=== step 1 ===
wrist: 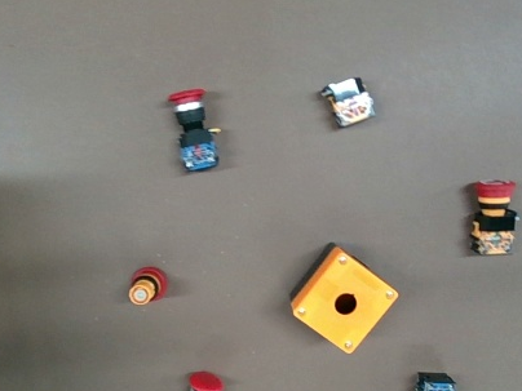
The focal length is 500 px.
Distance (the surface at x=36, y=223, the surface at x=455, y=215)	44.8 centimetres.
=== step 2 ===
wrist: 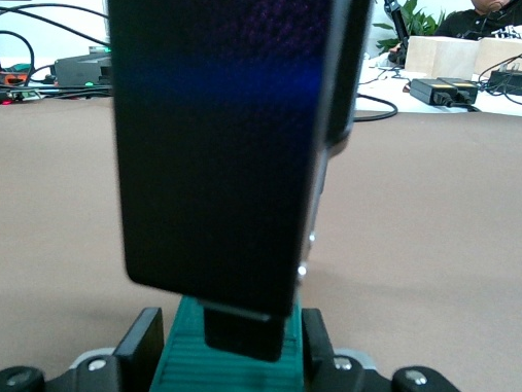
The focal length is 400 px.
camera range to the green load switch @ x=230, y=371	11.5 centimetres.
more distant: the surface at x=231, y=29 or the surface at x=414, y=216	The surface at x=414, y=216.
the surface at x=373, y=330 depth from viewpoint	17.2 centimetres.
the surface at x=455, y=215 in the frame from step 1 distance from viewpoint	53.7 centimetres.
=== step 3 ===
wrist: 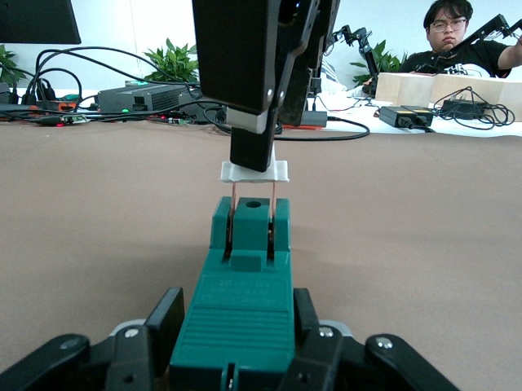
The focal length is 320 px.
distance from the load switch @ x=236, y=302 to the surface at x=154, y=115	57.4 centimetres.
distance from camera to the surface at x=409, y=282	19.1 centimetres.
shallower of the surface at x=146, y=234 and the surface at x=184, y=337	The surface at x=184, y=337.
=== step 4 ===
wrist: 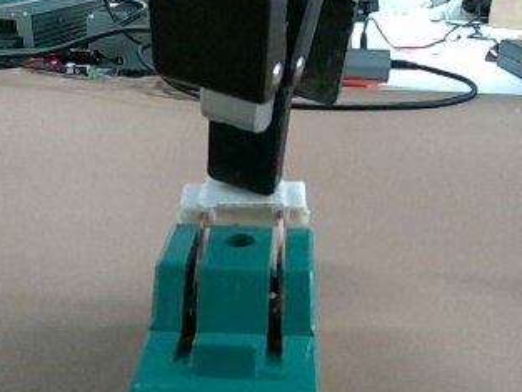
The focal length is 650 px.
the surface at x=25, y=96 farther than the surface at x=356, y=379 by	34.3 centimetres.
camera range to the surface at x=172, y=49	15.7 centimetres.
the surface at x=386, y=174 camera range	37.8 centimetres.
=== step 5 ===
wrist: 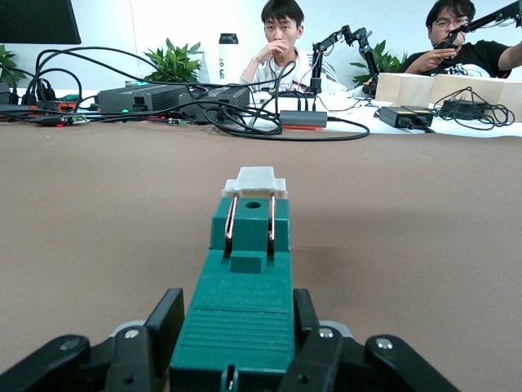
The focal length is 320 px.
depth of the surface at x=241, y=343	11.3 centimetres.
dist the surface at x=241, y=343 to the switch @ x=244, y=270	4.0 centimetres.
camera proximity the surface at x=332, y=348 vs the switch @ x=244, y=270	The surface at x=332, y=348.
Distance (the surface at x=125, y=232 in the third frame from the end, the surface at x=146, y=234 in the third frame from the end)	1.7 centimetres.
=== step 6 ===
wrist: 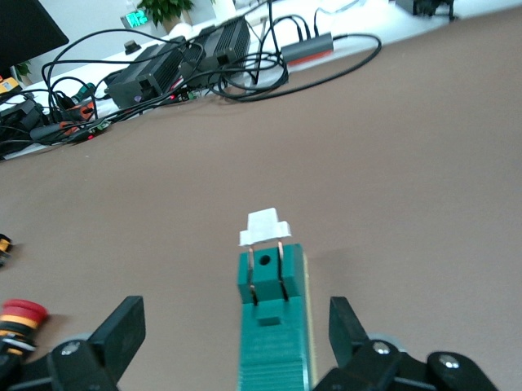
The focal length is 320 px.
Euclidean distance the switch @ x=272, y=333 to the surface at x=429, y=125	27.9 centimetres.
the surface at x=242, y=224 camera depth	32.6 centimetres.
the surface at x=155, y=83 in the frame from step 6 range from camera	66.1 centimetres.
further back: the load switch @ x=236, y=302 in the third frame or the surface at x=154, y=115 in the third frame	The surface at x=154, y=115 in the third frame.
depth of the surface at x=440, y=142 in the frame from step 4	43.9 centimetres.
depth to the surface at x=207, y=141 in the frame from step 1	50.2 centimetres.
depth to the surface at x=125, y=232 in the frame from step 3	24.0 centimetres.
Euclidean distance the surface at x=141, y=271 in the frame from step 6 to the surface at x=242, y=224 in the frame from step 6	11.4 centimetres.
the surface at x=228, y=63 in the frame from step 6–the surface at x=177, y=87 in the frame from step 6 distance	11.0 centimetres.
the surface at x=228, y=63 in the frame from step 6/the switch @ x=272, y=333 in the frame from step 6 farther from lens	The surface at x=228, y=63 in the frame from step 6.
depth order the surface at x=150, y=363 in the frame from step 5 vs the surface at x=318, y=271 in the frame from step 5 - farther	The surface at x=318, y=271 in the frame from step 5.
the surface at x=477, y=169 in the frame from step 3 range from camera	39.6 centimetres.
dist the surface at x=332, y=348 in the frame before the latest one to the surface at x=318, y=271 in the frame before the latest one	9.7 centimetres.
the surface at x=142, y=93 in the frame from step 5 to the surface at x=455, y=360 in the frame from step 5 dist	68.8 centimetres.
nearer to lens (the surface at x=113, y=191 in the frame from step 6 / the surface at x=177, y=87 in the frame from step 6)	The surface at x=113, y=191 in the frame from step 6.
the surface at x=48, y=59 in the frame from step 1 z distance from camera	51.8 centimetres.
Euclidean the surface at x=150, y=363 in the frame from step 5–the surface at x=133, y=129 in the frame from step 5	55.1 centimetres.
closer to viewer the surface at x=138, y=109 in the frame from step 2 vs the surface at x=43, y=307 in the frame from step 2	The surface at x=138, y=109 in the frame from step 2.
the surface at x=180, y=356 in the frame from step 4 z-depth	15.5 centimetres.
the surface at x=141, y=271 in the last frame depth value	32.2 centimetres.
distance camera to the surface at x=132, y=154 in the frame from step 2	7.7 centimetres.
